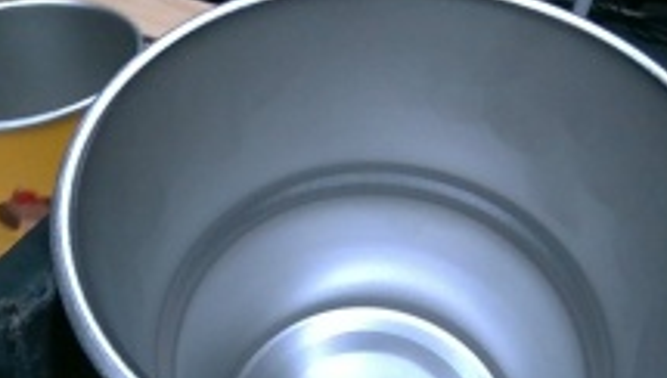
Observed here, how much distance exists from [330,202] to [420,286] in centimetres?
2.3

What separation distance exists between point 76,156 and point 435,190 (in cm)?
5.7

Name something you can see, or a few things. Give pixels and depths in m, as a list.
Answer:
- cup (411, 249): 0.115 m

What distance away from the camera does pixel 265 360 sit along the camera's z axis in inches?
4.56

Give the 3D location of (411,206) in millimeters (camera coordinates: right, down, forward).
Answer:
(13, 3, 111)

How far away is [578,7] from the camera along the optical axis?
65.13 inches

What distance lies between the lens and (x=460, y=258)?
0.113m

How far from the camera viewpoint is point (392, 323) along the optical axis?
4.74 inches

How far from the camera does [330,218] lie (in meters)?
0.112

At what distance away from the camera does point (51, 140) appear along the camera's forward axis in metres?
0.214

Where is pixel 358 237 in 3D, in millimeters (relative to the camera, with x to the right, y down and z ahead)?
(4, 8, 114)

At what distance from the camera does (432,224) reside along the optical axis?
4.40 inches

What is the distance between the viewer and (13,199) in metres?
0.227

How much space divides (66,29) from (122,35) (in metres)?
0.029
